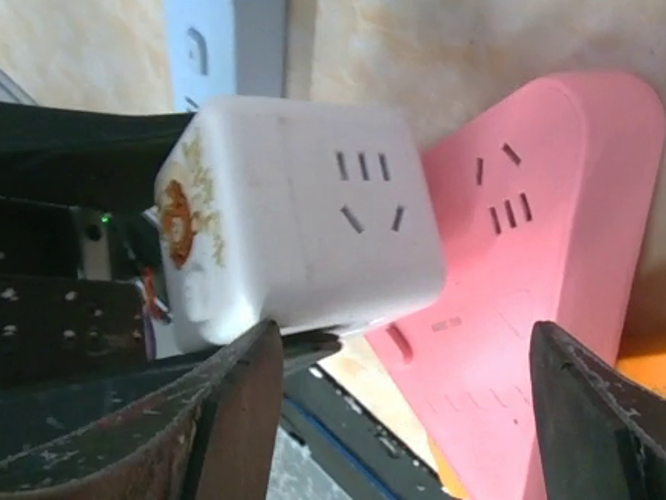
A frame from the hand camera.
> Taking the pink power strip located at 541,176 as the reference point, is the white cube adapter located at 303,248 to the right or to the left in the picture?
left
> In this gripper camera view, is the white cube adapter located at 303,248 too wide to fit between fingers that open to 30 millimetres?
yes
